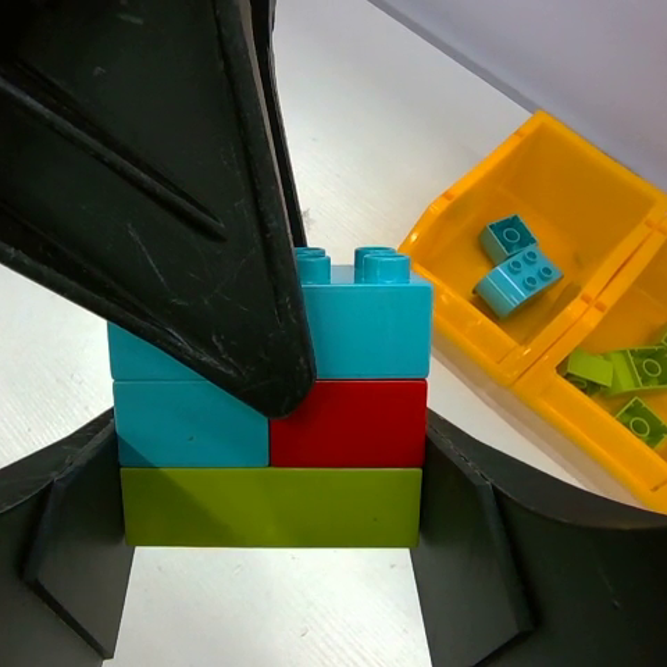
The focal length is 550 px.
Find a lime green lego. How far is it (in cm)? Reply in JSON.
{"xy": [174, 506], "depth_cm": 11.6}
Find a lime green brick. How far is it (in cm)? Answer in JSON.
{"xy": [634, 416], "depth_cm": 38.0}
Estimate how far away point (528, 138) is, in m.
0.410
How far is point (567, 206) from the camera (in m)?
0.437
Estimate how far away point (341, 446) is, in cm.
11.1
